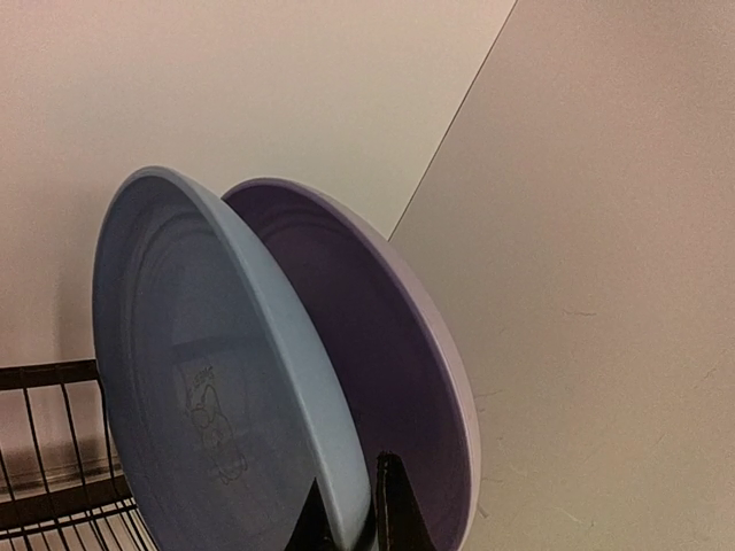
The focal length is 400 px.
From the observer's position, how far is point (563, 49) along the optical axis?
0.362 m

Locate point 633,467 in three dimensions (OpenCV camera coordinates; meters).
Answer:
(0.292, 0.204, 0.316)

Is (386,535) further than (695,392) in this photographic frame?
No

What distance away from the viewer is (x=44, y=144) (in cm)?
18.3

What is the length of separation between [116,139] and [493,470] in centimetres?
50.2

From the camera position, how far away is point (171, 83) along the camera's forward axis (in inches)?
8.73

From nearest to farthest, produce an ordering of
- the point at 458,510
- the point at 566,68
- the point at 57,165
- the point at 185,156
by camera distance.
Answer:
the point at 458,510
the point at 57,165
the point at 185,156
the point at 566,68

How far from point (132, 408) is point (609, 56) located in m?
0.525

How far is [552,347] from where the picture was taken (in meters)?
0.385

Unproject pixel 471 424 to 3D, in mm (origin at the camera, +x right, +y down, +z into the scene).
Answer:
(30, 40, 99)

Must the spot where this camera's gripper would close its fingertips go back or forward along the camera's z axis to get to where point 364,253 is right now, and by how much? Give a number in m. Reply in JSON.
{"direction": "forward", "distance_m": 0.018}

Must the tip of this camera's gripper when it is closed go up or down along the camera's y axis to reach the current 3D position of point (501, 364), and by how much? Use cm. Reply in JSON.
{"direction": "down", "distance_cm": 4.8}

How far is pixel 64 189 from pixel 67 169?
1.5 centimetres

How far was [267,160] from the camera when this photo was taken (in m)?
0.314

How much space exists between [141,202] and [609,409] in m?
0.436

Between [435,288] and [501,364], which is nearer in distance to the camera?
[501,364]

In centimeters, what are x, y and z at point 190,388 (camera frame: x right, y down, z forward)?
(-6.8, 4.5, 14.4)

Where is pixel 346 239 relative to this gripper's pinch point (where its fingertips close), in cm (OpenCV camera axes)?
(-0.3, -6.3, 2.3)

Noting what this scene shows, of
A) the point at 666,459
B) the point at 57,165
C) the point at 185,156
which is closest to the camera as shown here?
the point at 57,165

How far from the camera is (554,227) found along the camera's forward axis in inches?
15.13

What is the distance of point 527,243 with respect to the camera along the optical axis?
0.403 metres

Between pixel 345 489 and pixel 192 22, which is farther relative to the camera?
pixel 192 22

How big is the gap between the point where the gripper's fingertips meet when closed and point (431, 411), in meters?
0.027

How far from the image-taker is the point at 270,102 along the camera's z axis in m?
0.282

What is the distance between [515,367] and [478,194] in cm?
20.3

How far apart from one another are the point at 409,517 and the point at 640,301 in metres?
0.377

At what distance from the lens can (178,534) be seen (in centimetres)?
15.6
